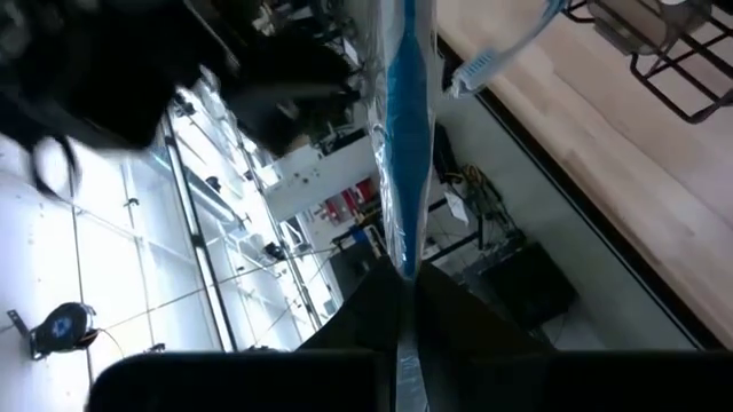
Can you tell how far the spot at (395, 201) is from the camera? Give it in centimeters.
Answer: Close to 8.7 centimetres.
I need to know which of the spot at (588, 80) and the spot at (386, 324) is farther from the camera.
Answer: Probably the spot at (588, 80).
Which is closer to the camera if you compare the spot at (617, 53) and the spot at (410, 112)?
Answer: The spot at (410, 112) is closer to the camera.
what is distance of the spot at (581, 93) to the camera
Give it in centimeters.
Answer: It's roughly 50.4 centimetres from the lens.
Under 10 centimetres from the camera, the spot at (455, 315)?
Answer: yes
Measure the straight-line distance from the spot at (455, 315) to the spot at (410, 112). Give it in centimeters.
Answer: My estimate is 4.5 centimetres.
